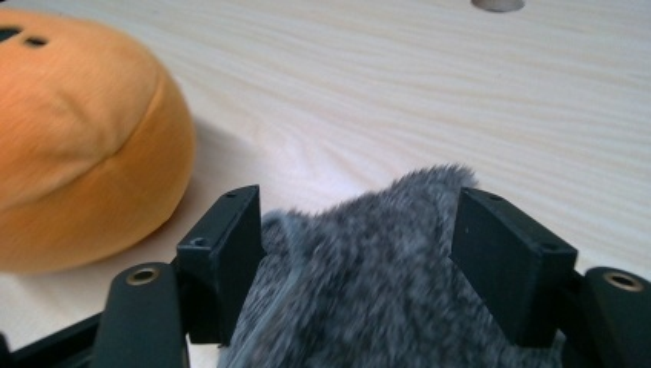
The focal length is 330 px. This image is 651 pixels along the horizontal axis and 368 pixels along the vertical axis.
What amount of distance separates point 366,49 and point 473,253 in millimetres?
242

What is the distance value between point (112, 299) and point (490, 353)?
3.69 inches

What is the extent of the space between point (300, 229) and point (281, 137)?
0.322ft

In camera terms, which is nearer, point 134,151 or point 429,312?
point 429,312

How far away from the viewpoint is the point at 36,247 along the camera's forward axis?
0.428 ft

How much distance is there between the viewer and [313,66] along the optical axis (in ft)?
0.908

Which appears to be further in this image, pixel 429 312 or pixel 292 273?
pixel 292 273

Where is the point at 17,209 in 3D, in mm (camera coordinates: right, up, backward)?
(-110, -9, -119)

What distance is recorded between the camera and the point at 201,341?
0.068 m

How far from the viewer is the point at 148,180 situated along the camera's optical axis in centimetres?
14.3

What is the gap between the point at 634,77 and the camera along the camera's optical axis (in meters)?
0.235

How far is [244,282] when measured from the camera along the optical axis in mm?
81

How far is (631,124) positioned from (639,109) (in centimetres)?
1.9

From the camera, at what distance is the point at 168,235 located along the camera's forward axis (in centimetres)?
17.9

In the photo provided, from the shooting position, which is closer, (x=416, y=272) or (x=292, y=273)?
(x=416, y=272)

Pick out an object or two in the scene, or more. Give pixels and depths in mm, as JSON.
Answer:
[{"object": "cloth", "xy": [369, 299], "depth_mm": 118}]

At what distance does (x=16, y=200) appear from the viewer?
116 mm

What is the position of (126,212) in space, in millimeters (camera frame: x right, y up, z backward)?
(-85, -12, -142)
